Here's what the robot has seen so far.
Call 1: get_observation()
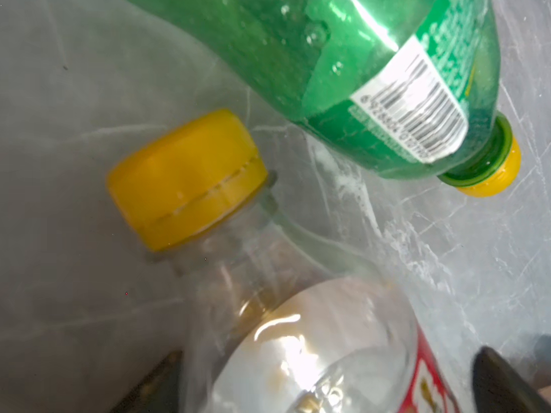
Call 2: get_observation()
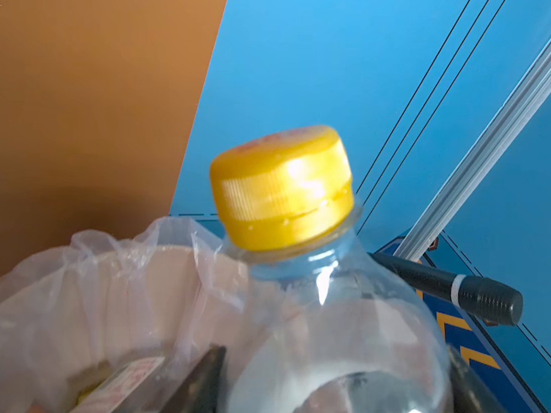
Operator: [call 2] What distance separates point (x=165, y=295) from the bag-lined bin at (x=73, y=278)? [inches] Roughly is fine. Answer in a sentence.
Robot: It's about 3 inches.
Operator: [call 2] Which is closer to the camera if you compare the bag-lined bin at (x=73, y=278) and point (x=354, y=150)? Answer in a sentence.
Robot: The bag-lined bin at (x=73, y=278) is nearer.
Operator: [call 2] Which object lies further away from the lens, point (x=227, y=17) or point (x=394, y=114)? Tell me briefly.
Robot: Point (x=394, y=114), I'd say.
